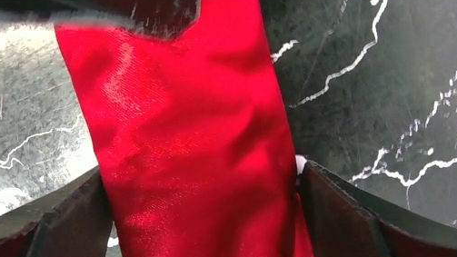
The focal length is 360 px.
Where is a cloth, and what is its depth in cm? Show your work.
Location: (185, 113)
Edge pixels: (98, 159), (285, 114)
Size in pixels = sqrt((285 - 98)**2 + (159 - 114)**2) = 192 px
Physical size ~ 7.1 cm
Depth = focal length * physical size / size in pixels = 360 * 7.1 / 192 = 13.3 cm
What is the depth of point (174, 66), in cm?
12.0
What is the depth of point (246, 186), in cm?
12.7
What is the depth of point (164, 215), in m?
0.125
